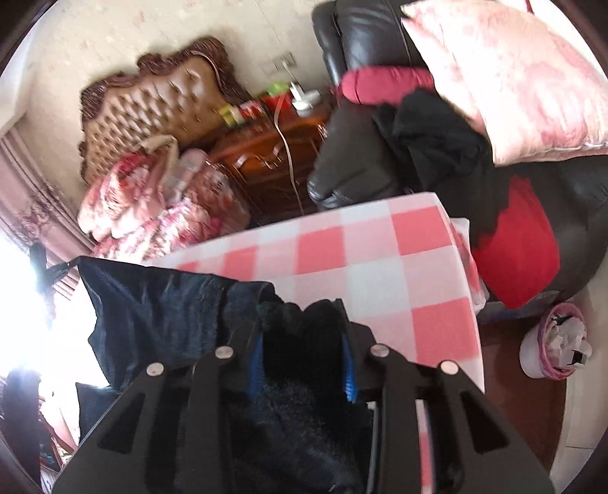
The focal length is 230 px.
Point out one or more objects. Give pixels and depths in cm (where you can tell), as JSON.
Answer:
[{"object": "red cushion", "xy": [521, 243]}, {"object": "small bin", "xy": [555, 346]}, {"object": "pink pillow", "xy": [513, 76]}, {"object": "pants", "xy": [163, 304], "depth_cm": 23.5}]

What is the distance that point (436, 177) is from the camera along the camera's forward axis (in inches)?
15.25

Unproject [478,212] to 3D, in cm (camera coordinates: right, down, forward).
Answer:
(31.2, -6.9, 33.1)

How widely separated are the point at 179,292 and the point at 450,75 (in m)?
0.693

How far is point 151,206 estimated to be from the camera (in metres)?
1.064

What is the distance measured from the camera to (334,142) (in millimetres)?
575

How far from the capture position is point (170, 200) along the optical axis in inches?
44.41

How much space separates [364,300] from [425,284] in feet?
0.201

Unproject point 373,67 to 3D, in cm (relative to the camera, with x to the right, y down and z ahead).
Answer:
(21.6, -57.3, 54.1)

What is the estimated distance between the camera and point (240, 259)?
0.313m

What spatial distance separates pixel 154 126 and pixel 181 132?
23.8 centimetres

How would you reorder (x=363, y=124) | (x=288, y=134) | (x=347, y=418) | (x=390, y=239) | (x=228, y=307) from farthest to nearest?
(x=288, y=134) > (x=363, y=124) > (x=390, y=239) > (x=228, y=307) > (x=347, y=418)

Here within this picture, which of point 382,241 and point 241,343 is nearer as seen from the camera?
point 241,343

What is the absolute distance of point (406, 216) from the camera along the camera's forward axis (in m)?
0.248

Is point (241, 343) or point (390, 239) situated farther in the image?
point (390, 239)

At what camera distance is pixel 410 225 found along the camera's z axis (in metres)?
0.238

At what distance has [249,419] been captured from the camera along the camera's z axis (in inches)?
5.07

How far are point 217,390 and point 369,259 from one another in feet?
0.673
